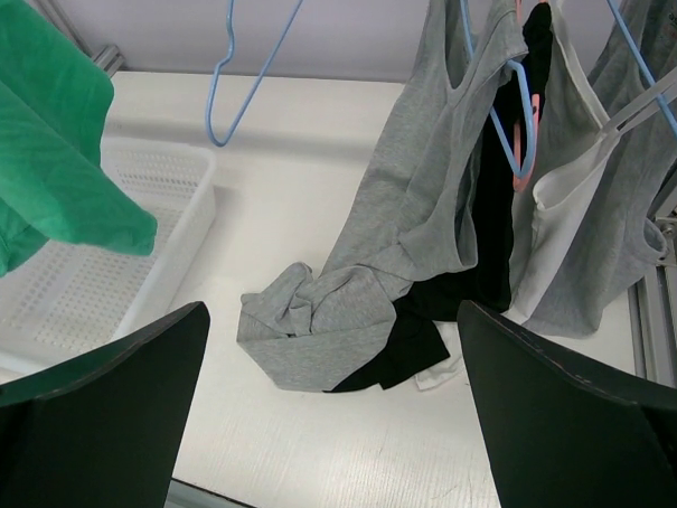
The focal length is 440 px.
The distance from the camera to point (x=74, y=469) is 0.075 metres.
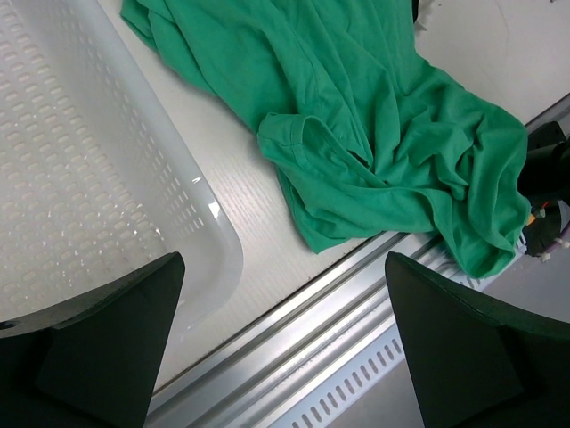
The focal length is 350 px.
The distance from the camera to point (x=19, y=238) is 0.279 metres.
